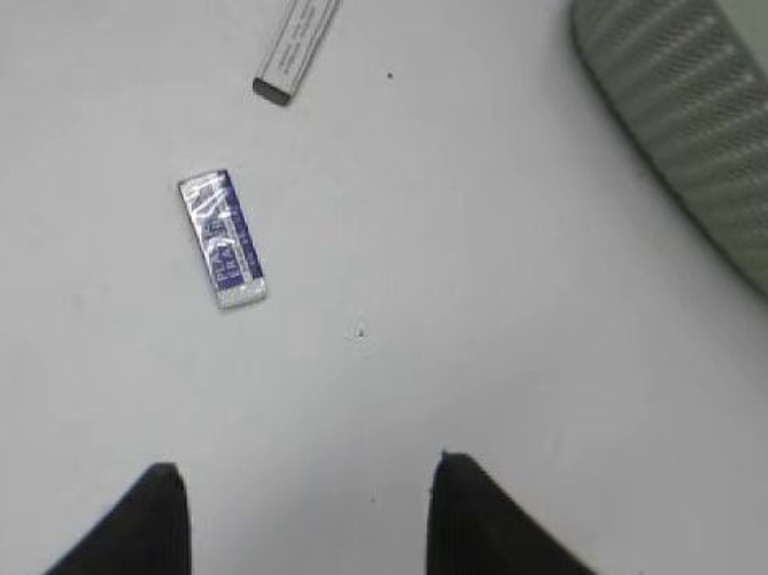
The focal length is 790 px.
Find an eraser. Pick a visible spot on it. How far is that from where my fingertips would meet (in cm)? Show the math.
Where the fingertips would meet: at (314, 523), depth ≈ 12.1 cm
Eraser: at (224, 239), depth ≈ 29.1 cm
Forward = object depth - fingertip depth = 29.1 - 12.1 = 17.0 cm
Right of the fingertips ≈ -3.5 cm
Down from the fingertips ≈ -6.9 cm
Distance = √(forward² + right² + down²) = √(17.0² + (-3.5)² + (-6.9)²) = 18.7 cm
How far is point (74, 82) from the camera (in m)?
0.292
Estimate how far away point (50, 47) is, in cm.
29.1
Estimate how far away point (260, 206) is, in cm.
30.3
